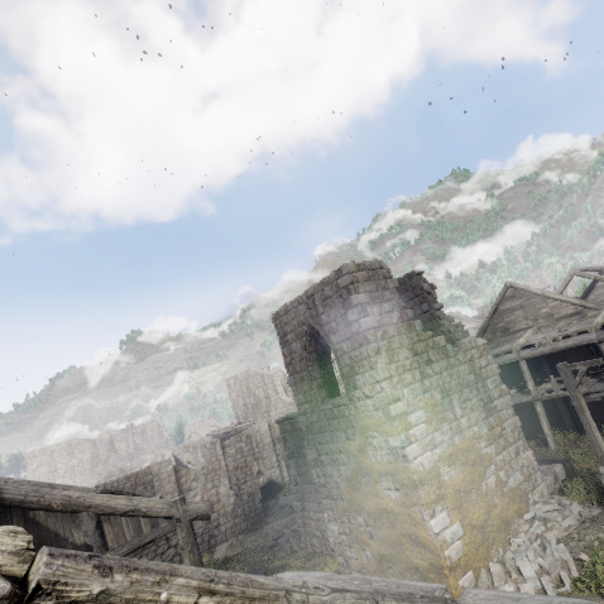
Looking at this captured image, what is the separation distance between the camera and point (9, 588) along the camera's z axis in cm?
323

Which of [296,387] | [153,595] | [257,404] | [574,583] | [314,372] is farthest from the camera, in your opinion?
[257,404]

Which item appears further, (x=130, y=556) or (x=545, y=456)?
(x=545, y=456)

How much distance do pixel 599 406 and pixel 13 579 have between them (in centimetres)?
2469

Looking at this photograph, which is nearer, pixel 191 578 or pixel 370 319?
pixel 191 578

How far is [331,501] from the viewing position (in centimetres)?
1647

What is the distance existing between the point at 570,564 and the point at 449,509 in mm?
3426

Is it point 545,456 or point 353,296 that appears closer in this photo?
point 353,296

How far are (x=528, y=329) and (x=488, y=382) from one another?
10.3 m

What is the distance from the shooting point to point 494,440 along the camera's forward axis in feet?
47.5

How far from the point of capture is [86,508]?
42.5 ft

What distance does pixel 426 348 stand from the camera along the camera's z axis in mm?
14347

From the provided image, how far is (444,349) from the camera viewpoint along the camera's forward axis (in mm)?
14767

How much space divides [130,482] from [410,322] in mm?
22351

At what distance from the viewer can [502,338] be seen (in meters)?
24.8

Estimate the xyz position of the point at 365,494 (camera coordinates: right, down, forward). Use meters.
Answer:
(2.32, 6.67, 14.51)

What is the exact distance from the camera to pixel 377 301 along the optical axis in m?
13.9

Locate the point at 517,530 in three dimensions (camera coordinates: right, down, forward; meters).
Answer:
(7.33, 7.68, 13.62)

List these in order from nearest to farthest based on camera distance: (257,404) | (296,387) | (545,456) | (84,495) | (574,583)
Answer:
1. (574,583)
2. (84,495)
3. (296,387)
4. (545,456)
5. (257,404)

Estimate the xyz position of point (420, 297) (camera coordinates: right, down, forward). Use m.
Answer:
(5.55, -0.19, 18.25)

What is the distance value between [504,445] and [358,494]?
5644mm

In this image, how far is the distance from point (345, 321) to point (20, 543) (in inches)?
444

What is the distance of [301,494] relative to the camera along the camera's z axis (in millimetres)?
21207
